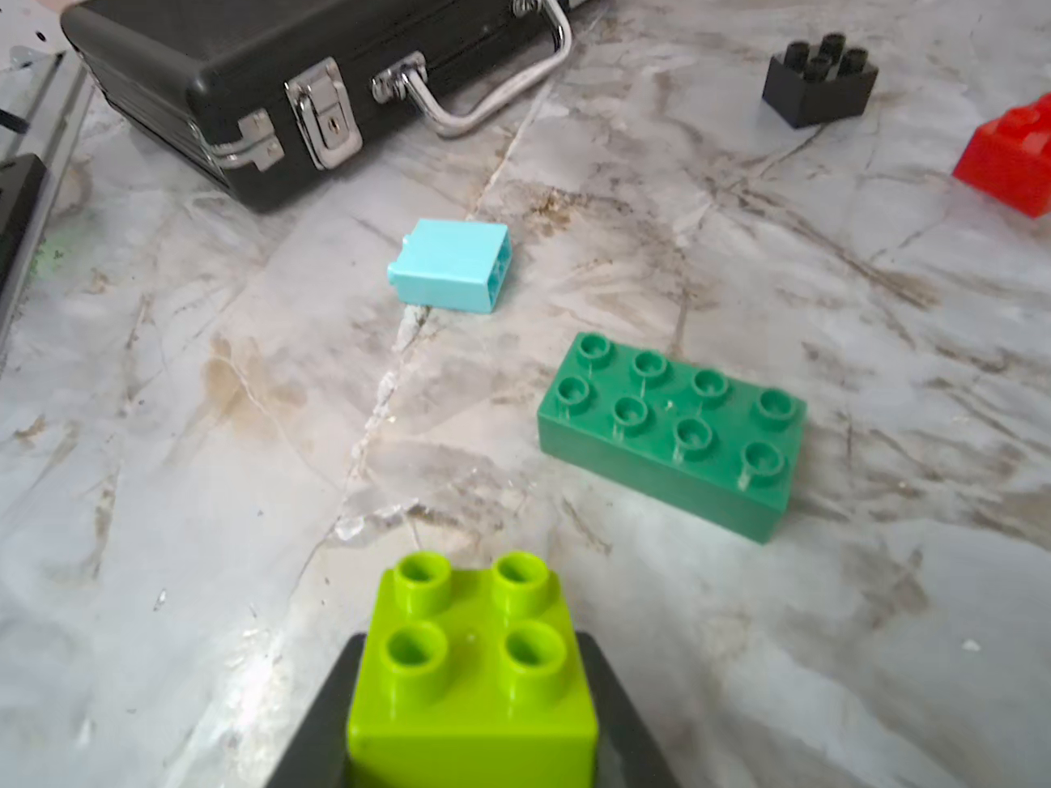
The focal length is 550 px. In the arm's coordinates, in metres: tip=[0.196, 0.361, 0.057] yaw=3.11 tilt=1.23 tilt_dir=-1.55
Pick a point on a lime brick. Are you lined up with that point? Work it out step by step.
Lime brick: at (475, 714)
Where the gripper would land if lowered vertically: (475, 663)
Gap right in the image ≈ 0.002 m
Gap up in the image ≈ -0.012 m
Image right, in the arm's axes = (cos(yaw), sin(yaw)) = (cos(3.11), sin(3.11)) = (-1.000, 0.032)
Image up, in the arm's axes = (-sin(yaw), cos(yaw)) = (-0.032, -1.000)
Move = gap right * image right + gap up * image up = 0.002 * (-1.000, 0.032) + (-0.012) * (-0.032, -1.000) = (-0.002, 0.012) m
New position = tip + move = (0.196, 0.361) + (-0.002, 0.012) = (0.194, 0.373) m
Distance to move = sqrt((-0.002)^2 + 0.012^2) = 0.012 m
Lined up (within 0.02 m)? 0.012 < 0.02, so yes
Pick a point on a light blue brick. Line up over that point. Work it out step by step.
Light blue brick: at (448, 269)
Where the gripper would land if lowered vertically: (475, 663)
Gap right in the image ≈ -0.014 m
Gap up in the image ≈ 0.130 m
Image right, in the arm's axes = (cos(yaw), sin(yaw)) = (cos(3.11), sin(3.11)) = (-1.000, 0.032)
Image up, in the arm's axes = (-sin(yaw), cos(yaw)) = (-0.032, -1.000)
Move = gap right * image right + gap up * image up = -0.014 * (-1.000, 0.032) + 0.130 * (-0.032, -1.000) = (0.010, -0.130) m
New position = tip + move = (0.196, 0.361) + (0.010, -0.130) = (0.206, 0.231) m
Distance to move = sqrt(0.010^2 + (-0.130)^2) = 0.130 m
Lined up to begin with (within 0.02 m)? 0.130 >= 0.02, so no
